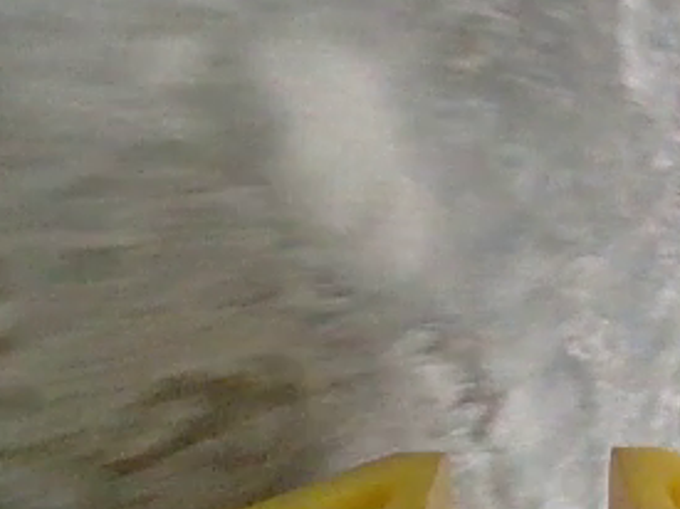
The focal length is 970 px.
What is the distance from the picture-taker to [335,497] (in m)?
0.083

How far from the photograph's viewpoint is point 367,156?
82mm

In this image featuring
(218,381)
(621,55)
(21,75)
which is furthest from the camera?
(621,55)

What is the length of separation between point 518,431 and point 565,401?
0.43 inches

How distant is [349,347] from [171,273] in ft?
0.081

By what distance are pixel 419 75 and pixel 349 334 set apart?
0.025 meters

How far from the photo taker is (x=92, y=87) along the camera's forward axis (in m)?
0.062

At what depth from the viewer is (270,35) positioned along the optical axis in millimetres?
69

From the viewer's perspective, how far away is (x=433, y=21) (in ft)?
0.262

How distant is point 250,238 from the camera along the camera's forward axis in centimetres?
7.7

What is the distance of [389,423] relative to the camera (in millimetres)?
104

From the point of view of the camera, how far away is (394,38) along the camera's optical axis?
0.254ft

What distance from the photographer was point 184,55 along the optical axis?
6.5 cm

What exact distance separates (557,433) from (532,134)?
0.055 meters

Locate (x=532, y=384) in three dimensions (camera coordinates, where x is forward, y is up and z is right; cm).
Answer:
(12.5, -1.7, 2.5)

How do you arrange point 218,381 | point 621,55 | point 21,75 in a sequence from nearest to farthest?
point 21,75 → point 218,381 → point 621,55

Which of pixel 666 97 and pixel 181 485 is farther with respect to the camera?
pixel 666 97

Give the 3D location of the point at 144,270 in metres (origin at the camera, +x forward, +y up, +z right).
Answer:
(0.072, -0.001, -0.013)

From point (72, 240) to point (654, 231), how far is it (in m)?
0.089

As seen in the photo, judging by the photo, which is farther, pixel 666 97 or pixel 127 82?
pixel 666 97

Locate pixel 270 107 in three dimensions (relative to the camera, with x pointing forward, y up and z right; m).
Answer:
(0.072, 0.011, -0.005)

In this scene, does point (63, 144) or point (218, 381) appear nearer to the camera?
point (63, 144)

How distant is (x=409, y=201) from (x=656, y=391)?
9.0cm
